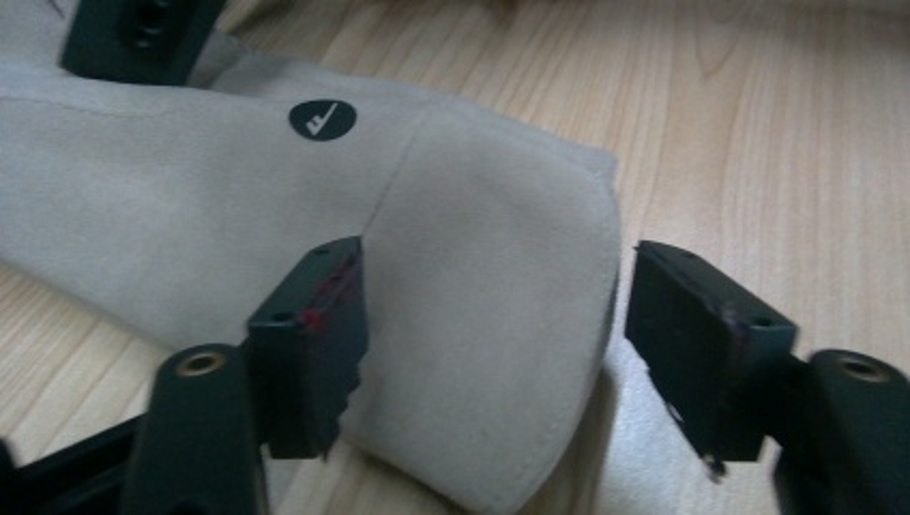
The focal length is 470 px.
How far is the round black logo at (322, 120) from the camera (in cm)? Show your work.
Physical size ~ 1.3 cm
Endpoints: (290, 120), (355, 120)
Size in the image = 355 - 290 = 65 px
Distance from the camera = focal length * physical size / size in the image = 470 * 1.3 / 65 = 9.4 cm
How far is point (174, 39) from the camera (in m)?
0.107
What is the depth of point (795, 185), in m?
0.139
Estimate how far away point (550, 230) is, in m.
0.090
